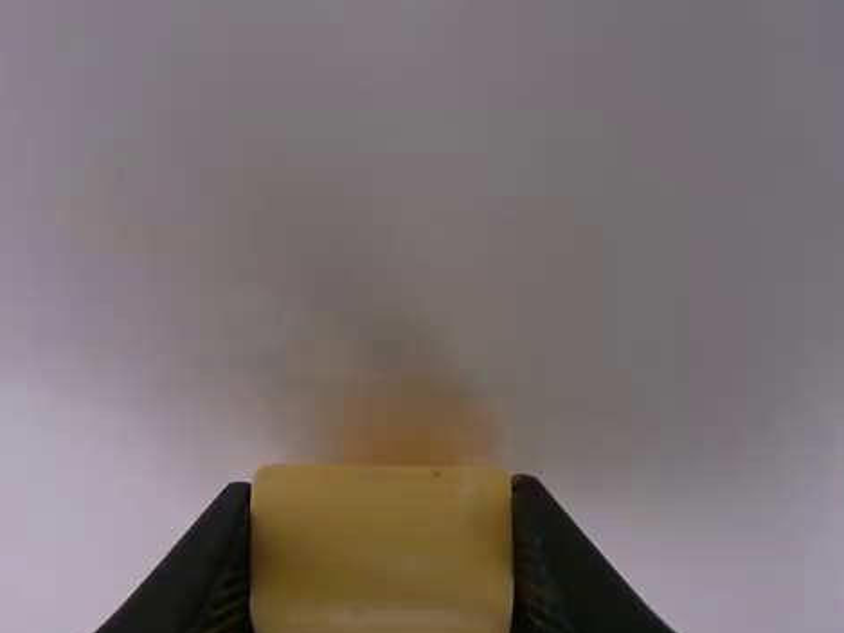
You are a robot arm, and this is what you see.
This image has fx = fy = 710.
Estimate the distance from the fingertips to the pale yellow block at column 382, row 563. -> 1.1 cm.
